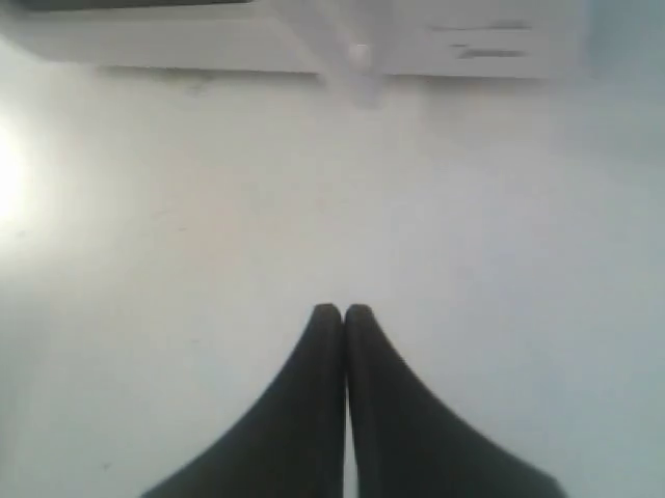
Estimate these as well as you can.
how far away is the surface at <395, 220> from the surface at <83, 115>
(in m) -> Just about 0.317 meters.
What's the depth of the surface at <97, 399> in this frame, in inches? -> Roughly 14.2 inches.
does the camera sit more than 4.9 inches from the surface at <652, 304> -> Yes
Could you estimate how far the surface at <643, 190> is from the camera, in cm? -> Its depth is about 27.1 centimeters.
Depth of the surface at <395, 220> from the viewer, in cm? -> That's 31.8 centimeters.
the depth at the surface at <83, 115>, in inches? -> The camera is 18.3 inches from the surface at <83, 115>.
